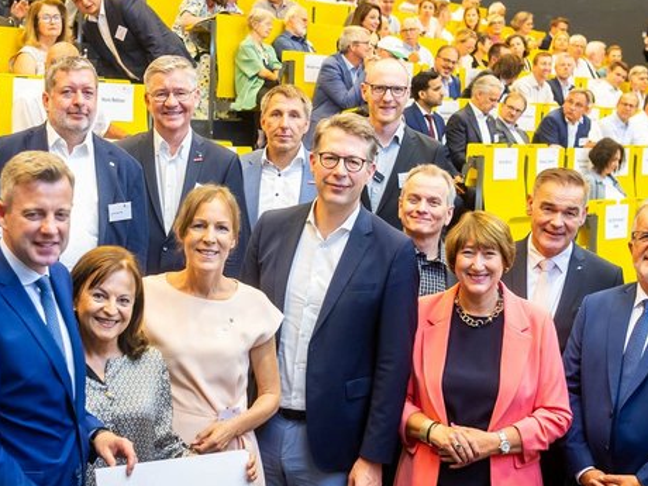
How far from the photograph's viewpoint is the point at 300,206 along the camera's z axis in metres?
3.02

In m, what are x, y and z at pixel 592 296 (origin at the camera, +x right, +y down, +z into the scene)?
(0.77, 0.16, 3.02)

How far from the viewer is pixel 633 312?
2.94m

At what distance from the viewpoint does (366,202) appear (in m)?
4.22

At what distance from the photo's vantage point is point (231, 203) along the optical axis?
2.56m

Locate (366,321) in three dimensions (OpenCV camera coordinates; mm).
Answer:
(113, 222, 2855)

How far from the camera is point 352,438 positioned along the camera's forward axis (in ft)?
9.35

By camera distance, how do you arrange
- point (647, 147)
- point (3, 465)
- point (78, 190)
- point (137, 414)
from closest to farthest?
point (3, 465)
point (137, 414)
point (78, 190)
point (647, 147)

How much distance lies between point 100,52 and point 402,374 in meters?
4.26

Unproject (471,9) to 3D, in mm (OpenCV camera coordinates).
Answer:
(1772, -2875, 12716)

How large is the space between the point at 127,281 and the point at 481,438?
1.07 meters

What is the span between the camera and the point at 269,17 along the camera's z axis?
7414mm

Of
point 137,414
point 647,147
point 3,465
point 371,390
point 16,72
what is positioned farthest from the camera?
point 647,147

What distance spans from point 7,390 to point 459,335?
135 centimetres

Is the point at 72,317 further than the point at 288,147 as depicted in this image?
No

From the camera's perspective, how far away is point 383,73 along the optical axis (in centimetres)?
415

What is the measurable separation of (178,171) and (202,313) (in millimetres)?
1217

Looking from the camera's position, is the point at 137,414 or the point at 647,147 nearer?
the point at 137,414

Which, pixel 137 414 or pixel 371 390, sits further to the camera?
pixel 371 390

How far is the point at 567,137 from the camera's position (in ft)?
26.8

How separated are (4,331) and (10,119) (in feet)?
10.1

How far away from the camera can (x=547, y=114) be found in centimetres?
808

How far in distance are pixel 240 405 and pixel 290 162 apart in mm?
1488
